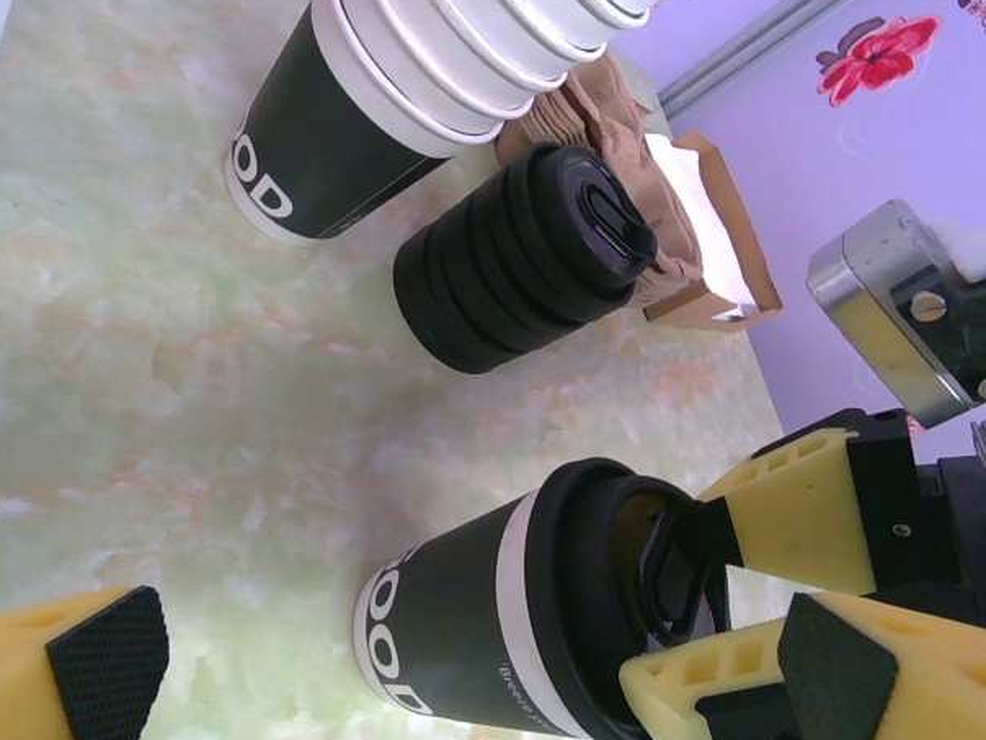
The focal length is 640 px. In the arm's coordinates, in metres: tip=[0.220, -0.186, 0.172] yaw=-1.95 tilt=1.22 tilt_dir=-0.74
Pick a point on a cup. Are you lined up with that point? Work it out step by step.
Cup: pixel (480, 619)
Spot straight below the gripper: (112, 679)
Offset right in the image ≈ 0.078 m
Offset up in the image ≈ 0.018 m
Image right, in the arm's axes = (cos(yaw), sin(yaw)) = (cos(-1.95), sin(-1.95)) = (-0.370, -0.929)
Image up, in the arm's axes = (-sin(yaw), cos(yaw)) = (0.929, -0.370)
Move = offset right × image right + offset up × image up = 0.078 × (-0.370, -0.929) + 0.018 × (0.929, -0.370) = (-0.012, -0.079) m
New position = tip + move = (0.220, -0.186) + (-0.012, -0.079) = (0.208, -0.265) m
Length of the move = √((-0.012)² + (-0.079)²) = 0.080 m
Lined up (within 0.02 m)? 0.080 ≥ 0.02, so no
